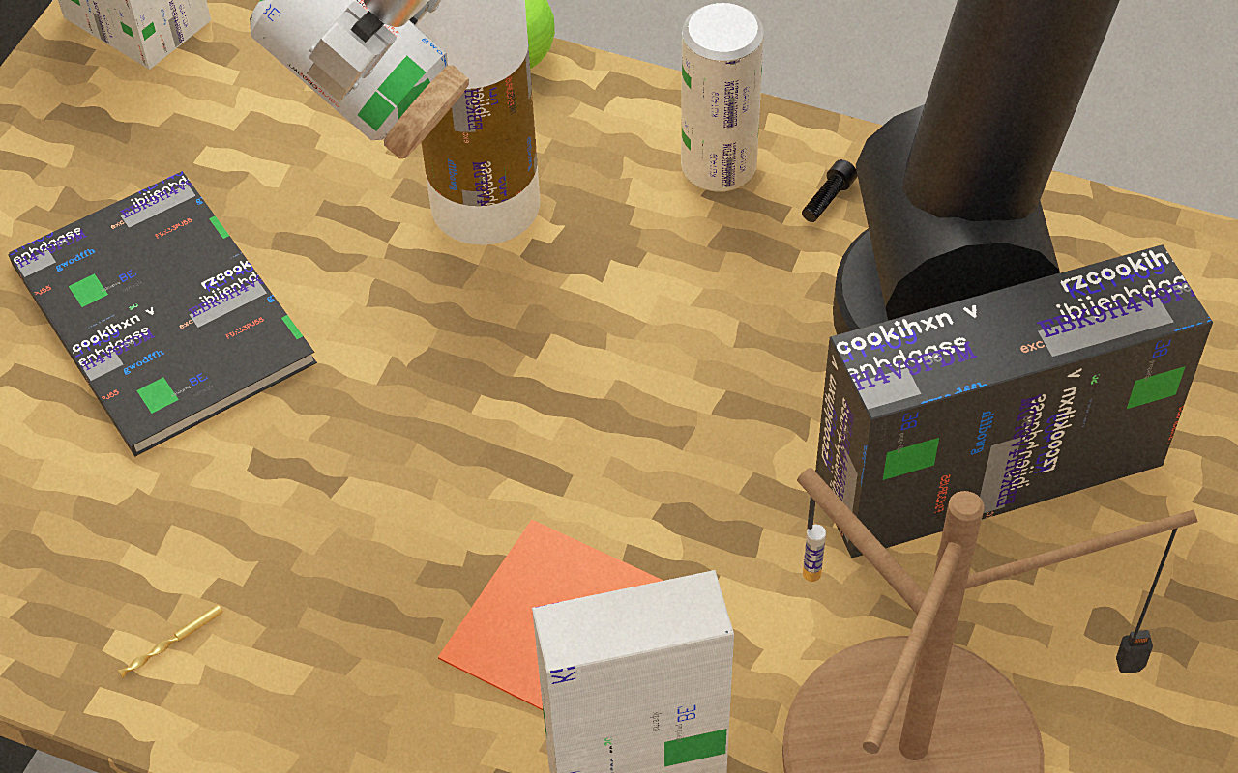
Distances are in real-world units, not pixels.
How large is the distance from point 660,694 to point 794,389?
330mm

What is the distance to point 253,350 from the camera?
4.327 feet

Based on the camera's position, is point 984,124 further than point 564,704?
Yes

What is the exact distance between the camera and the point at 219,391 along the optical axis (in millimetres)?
1300

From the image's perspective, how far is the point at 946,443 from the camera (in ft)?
3.802

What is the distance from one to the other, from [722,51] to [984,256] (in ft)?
0.751

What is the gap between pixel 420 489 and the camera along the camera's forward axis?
49.89 inches

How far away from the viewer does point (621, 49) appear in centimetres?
269.1

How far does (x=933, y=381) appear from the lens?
1127 mm

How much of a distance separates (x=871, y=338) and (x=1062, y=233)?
29.4 centimetres

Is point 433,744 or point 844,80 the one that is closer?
point 433,744

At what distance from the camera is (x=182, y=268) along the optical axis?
4.466 feet

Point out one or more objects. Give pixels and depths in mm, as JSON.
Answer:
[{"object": "bolt", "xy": [830, 188], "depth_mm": 1389}]

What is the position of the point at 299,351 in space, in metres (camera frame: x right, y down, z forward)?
(-0.208, -0.023, 1.318)

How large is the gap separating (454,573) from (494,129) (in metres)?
0.286

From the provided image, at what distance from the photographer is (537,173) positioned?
1378 millimetres

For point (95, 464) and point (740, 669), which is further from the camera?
point (95, 464)

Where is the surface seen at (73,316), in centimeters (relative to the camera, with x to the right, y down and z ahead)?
(-36.0, -4.6, 133.9)
